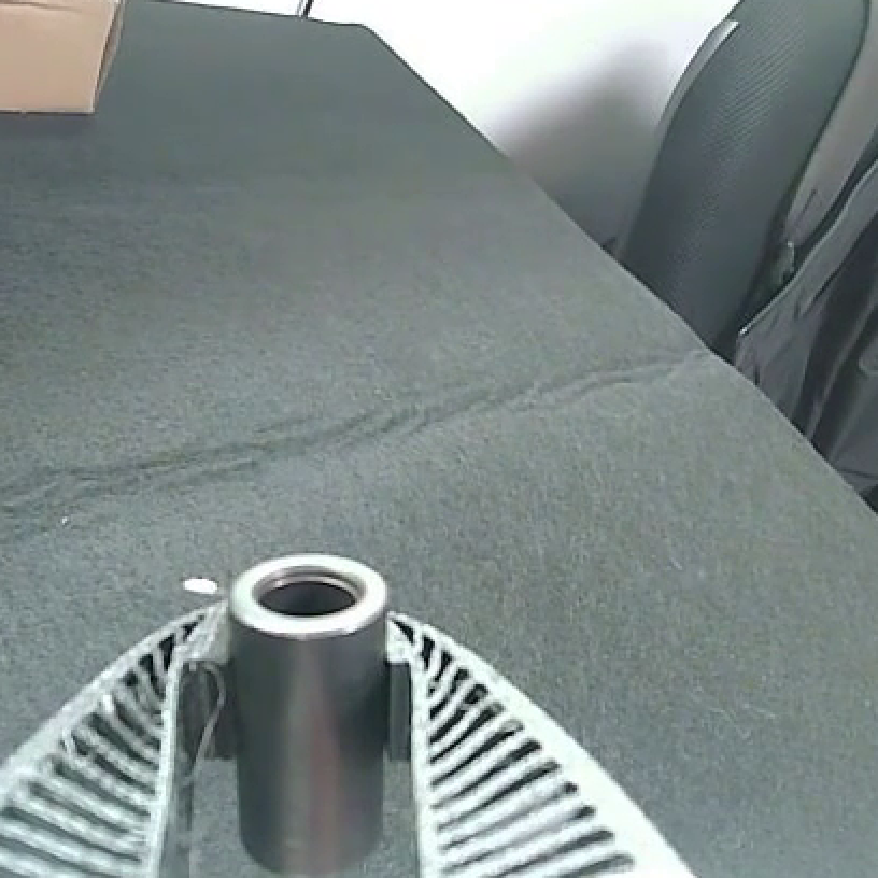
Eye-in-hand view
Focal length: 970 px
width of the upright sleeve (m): 0.020
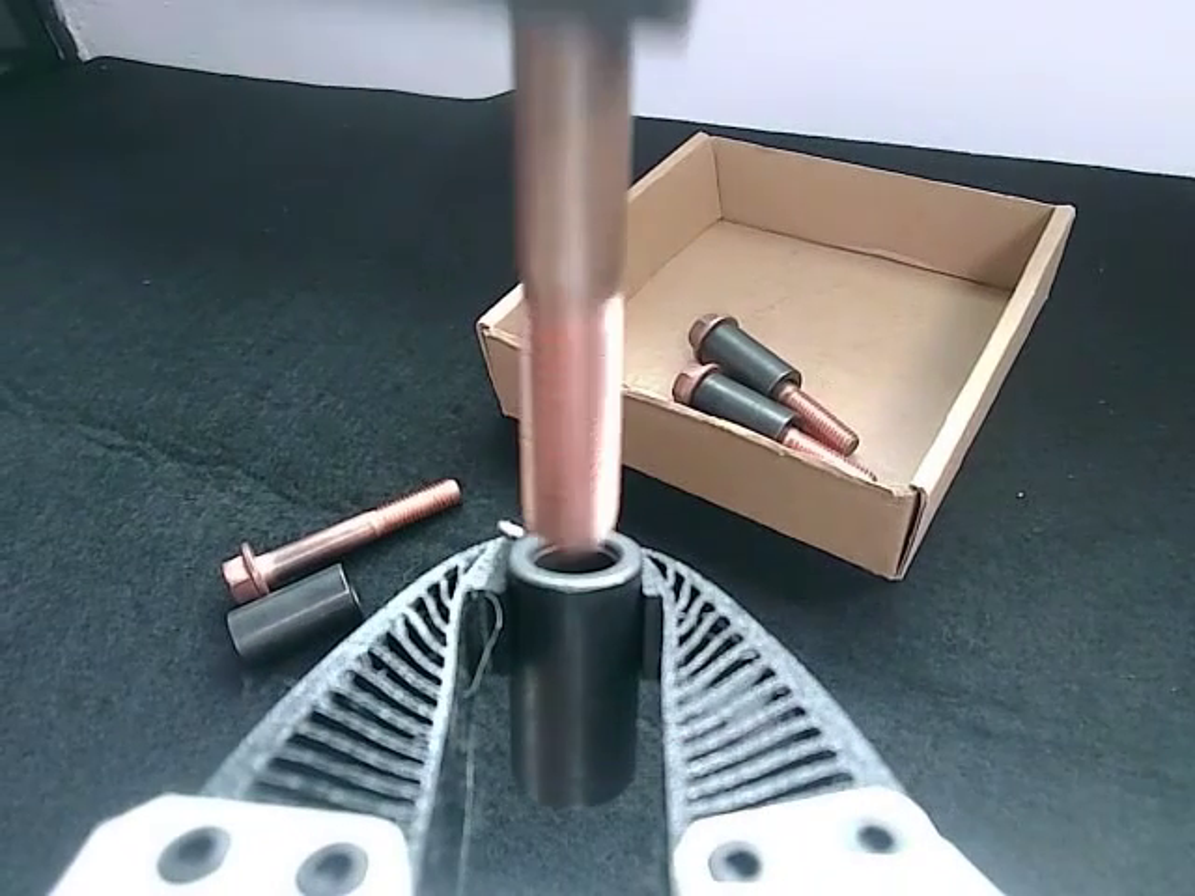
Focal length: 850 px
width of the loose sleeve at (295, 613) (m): 0.019
